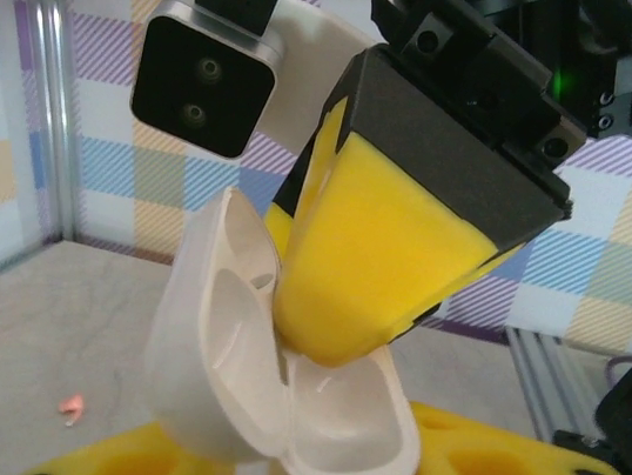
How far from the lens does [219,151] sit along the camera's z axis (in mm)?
165

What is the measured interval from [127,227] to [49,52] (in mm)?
282

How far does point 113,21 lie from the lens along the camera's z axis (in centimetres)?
65.0

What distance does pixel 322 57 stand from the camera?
0.153m

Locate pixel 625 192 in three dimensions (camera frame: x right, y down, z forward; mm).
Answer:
(404, -59, 608)

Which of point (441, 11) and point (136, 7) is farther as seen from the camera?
point (136, 7)

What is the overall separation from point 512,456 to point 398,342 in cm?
57.3

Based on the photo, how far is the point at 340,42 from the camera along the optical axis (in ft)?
0.491

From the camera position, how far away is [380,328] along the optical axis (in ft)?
0.263

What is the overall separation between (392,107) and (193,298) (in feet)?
0.201

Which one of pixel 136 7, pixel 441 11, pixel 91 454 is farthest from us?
pixel 136 7

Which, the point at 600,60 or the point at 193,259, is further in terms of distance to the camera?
the point at 600,60

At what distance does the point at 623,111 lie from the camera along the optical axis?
18.8cm

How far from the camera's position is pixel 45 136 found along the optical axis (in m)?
0.696

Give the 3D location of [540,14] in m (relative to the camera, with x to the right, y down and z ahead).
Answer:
(0.090, -0.089, 0.187)

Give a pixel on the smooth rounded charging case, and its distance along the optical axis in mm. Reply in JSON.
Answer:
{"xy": [336, 439], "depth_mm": 69}

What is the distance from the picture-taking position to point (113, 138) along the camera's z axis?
717 mm

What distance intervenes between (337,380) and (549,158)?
0.089m
